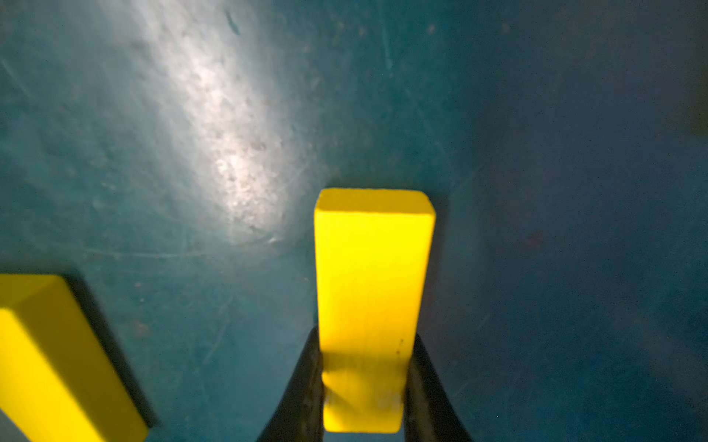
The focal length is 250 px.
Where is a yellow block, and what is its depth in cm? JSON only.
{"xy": [372, 226], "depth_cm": 6.4}
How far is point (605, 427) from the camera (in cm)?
12.2
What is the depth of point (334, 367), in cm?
8.2
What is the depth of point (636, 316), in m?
0.09
